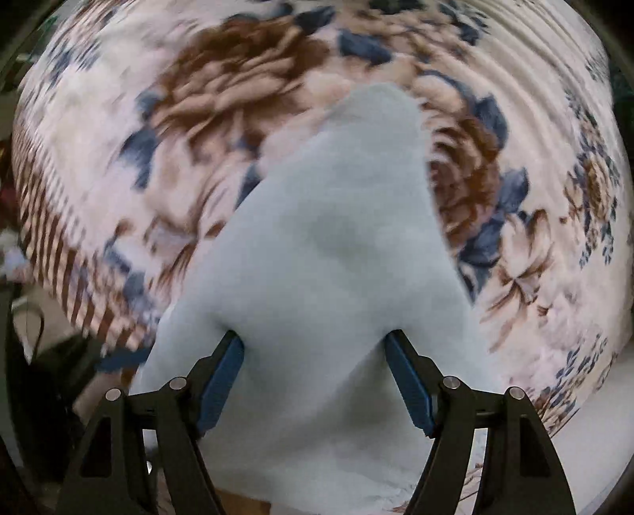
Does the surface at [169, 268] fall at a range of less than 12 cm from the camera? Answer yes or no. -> no
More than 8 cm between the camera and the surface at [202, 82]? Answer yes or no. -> yes
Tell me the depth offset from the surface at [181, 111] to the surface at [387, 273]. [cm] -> approximately -2.5 cm
